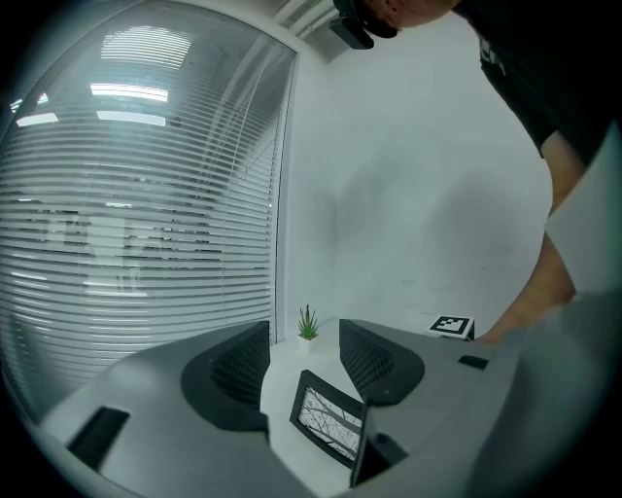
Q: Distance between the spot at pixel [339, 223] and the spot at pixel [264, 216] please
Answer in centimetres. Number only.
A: 36.3
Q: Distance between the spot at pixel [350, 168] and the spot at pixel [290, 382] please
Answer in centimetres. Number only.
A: 83.6
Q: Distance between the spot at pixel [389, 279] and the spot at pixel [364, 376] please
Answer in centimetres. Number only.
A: 51.4
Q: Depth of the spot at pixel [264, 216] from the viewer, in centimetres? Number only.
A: 47.4
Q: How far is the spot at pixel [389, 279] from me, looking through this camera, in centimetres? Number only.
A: 50.5
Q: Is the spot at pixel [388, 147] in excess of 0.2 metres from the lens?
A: yes
